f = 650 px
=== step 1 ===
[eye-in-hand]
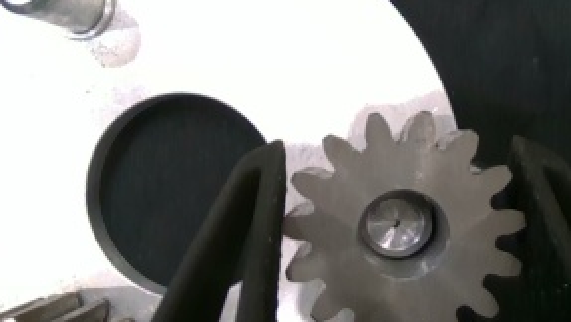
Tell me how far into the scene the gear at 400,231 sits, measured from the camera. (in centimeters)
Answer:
12.0 cm.
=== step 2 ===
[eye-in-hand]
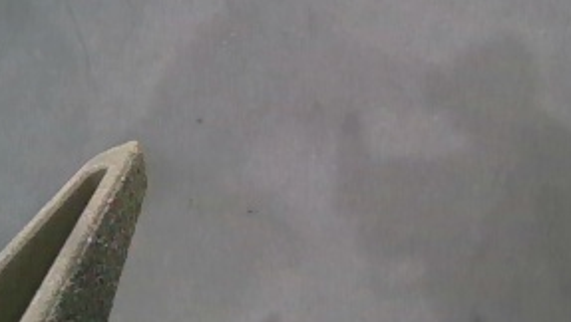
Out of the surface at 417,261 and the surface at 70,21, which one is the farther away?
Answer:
The surface at 70,21.
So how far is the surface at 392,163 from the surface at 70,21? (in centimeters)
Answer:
20.4 cm.
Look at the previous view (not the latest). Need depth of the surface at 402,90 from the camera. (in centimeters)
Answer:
15.0 cm.
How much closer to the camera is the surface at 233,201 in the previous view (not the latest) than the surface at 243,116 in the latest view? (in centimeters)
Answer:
25.7 cm.
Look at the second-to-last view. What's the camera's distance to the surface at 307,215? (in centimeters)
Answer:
11.2 cm.
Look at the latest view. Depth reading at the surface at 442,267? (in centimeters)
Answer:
32.4 cm.
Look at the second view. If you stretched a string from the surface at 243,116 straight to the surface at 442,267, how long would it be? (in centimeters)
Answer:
13.4 cm.
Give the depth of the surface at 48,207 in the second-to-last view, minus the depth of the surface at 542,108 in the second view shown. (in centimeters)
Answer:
-17.2 cm.
